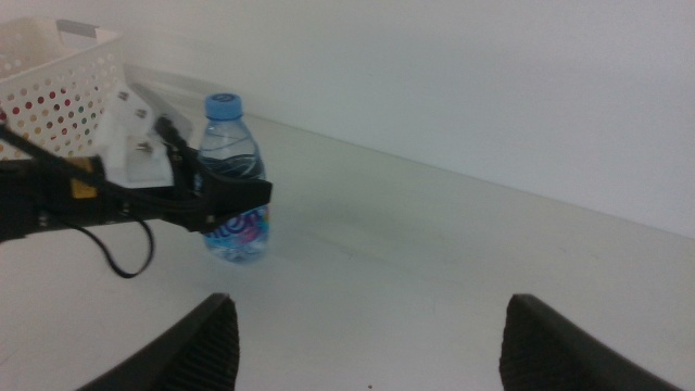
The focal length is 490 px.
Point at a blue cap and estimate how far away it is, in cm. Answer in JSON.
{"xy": [223, 103], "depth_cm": 42.1}
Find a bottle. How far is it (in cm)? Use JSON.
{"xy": [228, 152], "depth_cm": 42.6}
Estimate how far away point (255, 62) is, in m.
0.723
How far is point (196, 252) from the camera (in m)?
0.516
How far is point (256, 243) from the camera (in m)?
0.494
